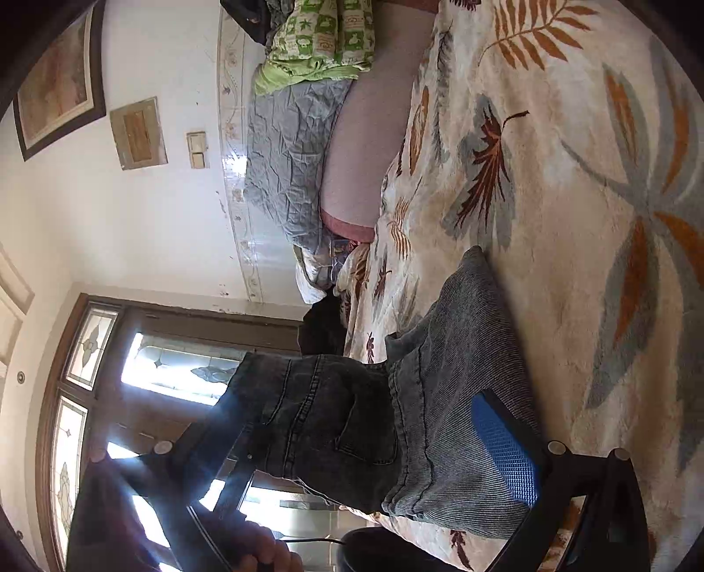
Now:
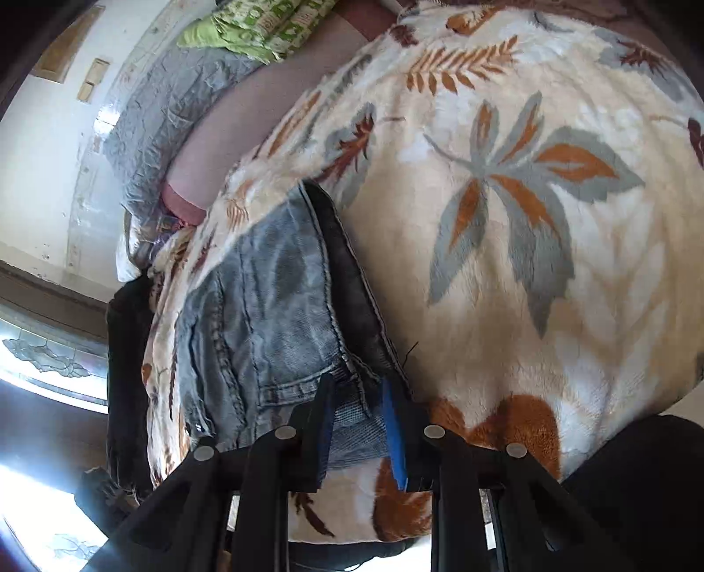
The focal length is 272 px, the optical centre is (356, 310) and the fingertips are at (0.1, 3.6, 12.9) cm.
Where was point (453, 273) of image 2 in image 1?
[615, 381]
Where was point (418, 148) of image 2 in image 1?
[561, 165]
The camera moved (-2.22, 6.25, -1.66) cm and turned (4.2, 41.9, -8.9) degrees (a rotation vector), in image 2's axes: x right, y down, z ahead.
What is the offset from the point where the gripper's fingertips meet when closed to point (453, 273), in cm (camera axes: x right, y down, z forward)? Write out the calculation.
Same point in image 1: (615, 381)
Lens distortion: too large to triangulate
Depth ≈ 13.2 cm
Right of the camera ≈ 5.0 cm
Down from the camera ≈ -1.9 cm
From the fingertips = (right, down, depth) - fingertips = (5.0, -1.9, 13.2) - (0.1, 3.6, 12.9) = (4.9, -5.5, 0.3) cm
Between the fingers? no
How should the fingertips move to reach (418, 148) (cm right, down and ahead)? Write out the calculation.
Same point in image 1: (561, 165)
Lens distortion: too large to triangulate
Depth ≈ 17.6 cm
Right of the camera ≈ 4.7 cm
Down from the camera ≈ -12.3 cm
From the fingertips = (right, down, depth) - fingertips = (4.7, -12.3, 17.6) - (0.1, 3.6, 12.9) = (4.6, -15.9, 4.7) cm
Between the fingers? no
